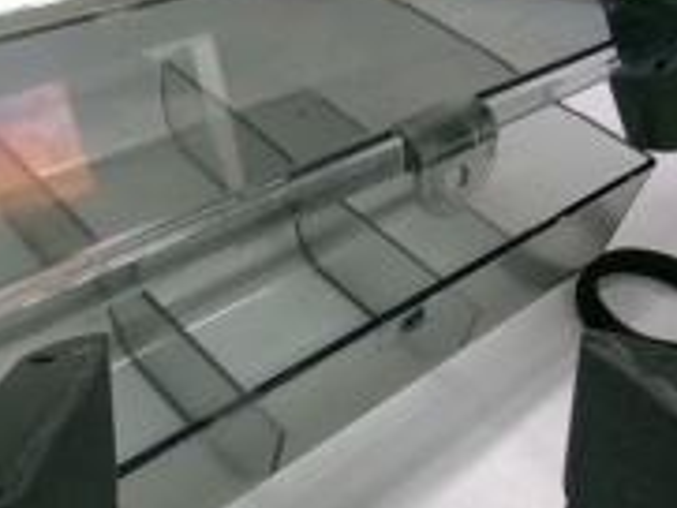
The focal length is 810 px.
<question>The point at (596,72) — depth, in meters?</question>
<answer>It's roughly 0.197 m from the lens.</answer>
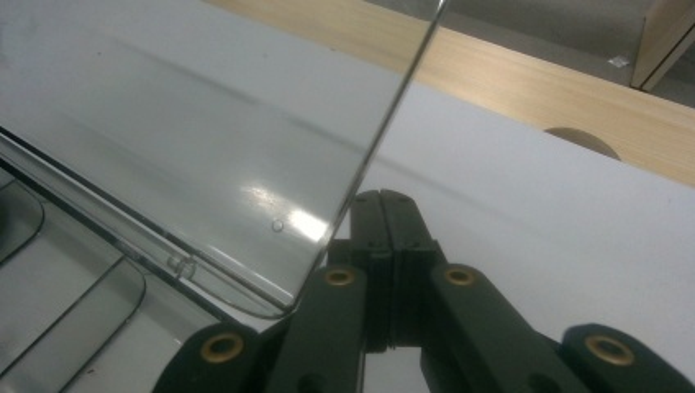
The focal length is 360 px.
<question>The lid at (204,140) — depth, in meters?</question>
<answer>It's roughly 0.177 m from the lens.</answer>
